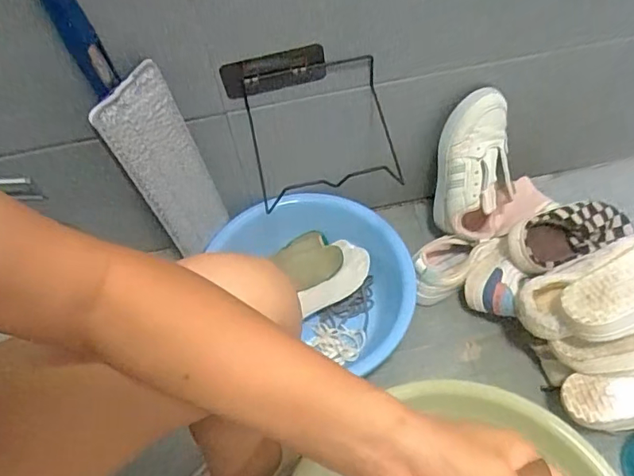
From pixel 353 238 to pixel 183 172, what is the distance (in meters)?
0.31

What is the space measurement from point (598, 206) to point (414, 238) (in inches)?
11.80

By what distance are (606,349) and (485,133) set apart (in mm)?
339

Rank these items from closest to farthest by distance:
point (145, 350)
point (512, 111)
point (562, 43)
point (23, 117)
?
point (145, 350) → point (23, 117) → point (562, 43) → point (512, 111)

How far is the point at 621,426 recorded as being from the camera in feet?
2.10

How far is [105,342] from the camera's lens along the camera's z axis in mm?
307

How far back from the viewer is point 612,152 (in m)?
0.95

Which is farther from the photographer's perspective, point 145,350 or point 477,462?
point 145,350

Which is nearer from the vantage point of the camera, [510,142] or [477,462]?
[477,462]

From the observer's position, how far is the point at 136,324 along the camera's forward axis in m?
0.30

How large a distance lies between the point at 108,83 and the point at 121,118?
42 mm

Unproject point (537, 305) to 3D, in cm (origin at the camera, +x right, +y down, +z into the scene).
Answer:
(30.6, 9.5, 70.2)

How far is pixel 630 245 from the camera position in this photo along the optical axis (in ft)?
2.25

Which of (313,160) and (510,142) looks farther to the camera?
(510,142)

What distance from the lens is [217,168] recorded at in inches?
30.22

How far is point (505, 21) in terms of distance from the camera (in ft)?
2.31

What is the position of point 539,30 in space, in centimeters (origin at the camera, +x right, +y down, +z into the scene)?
(30.2, -28.1, 71.1)

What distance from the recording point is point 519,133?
882 mm

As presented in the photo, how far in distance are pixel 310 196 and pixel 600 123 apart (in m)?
0.52

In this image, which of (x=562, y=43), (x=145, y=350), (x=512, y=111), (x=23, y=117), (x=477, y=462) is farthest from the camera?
(x=512, y=111)

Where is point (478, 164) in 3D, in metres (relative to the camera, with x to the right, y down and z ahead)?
(0.239, -0.107, 0.761)

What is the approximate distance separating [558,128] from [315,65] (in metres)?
0.47

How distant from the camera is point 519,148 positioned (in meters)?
0.91
